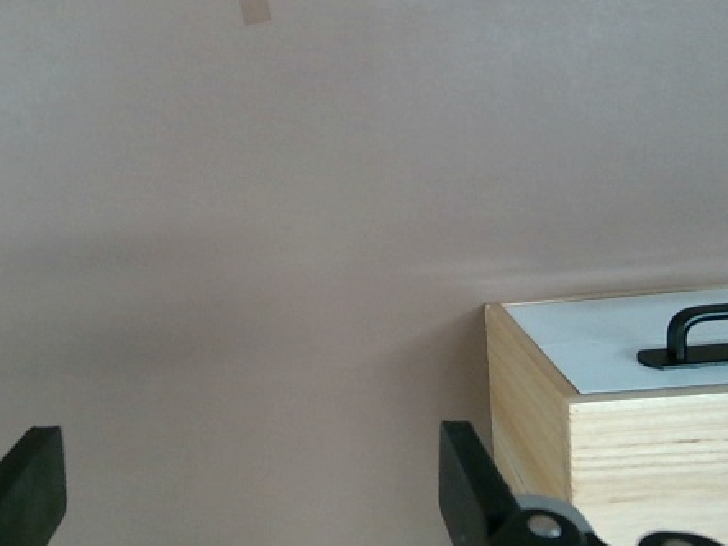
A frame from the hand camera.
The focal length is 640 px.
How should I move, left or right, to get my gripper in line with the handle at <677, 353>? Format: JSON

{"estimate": "right"}

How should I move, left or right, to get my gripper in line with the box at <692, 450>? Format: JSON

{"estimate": "right"}

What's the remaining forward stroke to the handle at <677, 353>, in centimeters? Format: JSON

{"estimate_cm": 23.4}

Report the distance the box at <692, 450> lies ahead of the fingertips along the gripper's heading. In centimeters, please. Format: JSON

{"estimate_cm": 19.0}

